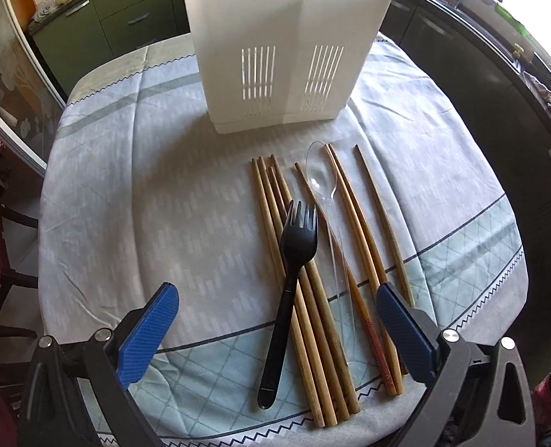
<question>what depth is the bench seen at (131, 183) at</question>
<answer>The camera is 0.195 metres from the bench seen at (131, 183).</answer>
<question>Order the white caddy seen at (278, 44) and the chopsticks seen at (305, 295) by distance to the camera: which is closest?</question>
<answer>The white caddy is closer.</answer>
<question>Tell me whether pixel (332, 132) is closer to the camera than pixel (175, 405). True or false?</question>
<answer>False</answer>
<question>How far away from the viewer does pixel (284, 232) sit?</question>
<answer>Its depth is about 0.174 metres.</answer>
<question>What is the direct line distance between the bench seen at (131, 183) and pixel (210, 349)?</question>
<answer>About 0.164 metres.</answer>
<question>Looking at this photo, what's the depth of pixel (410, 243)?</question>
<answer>Somewhere near 0.194 metres.</answer>
